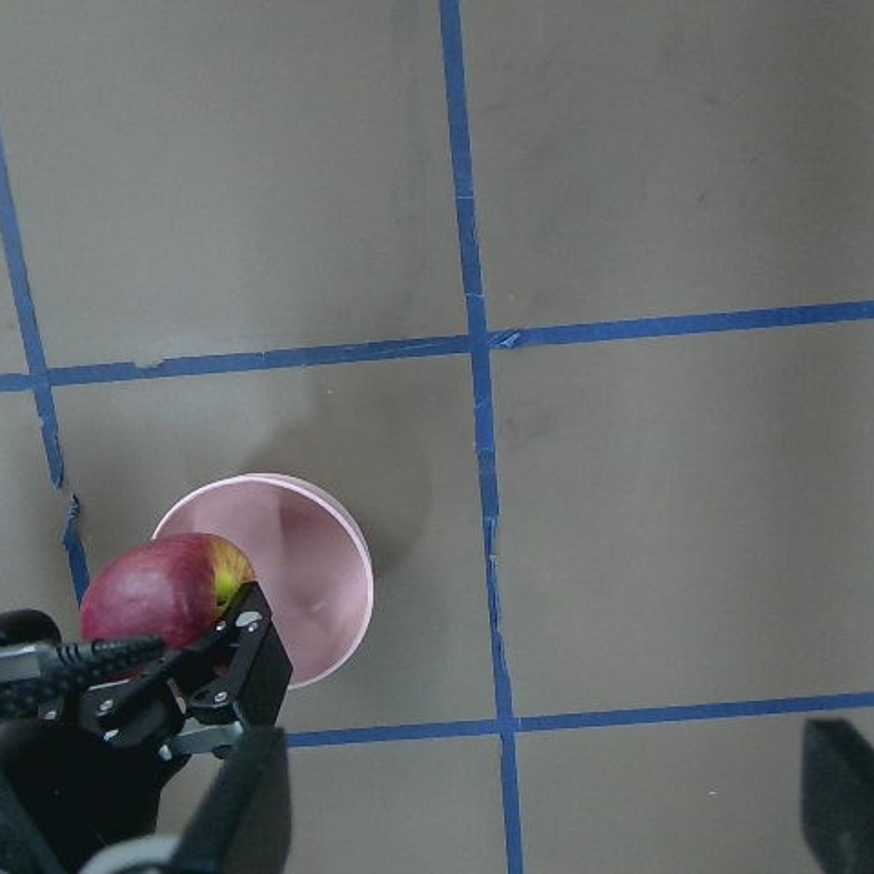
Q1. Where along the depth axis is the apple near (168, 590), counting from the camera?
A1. It's about 35 centimetres away.

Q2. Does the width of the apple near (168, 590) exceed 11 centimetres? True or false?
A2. false

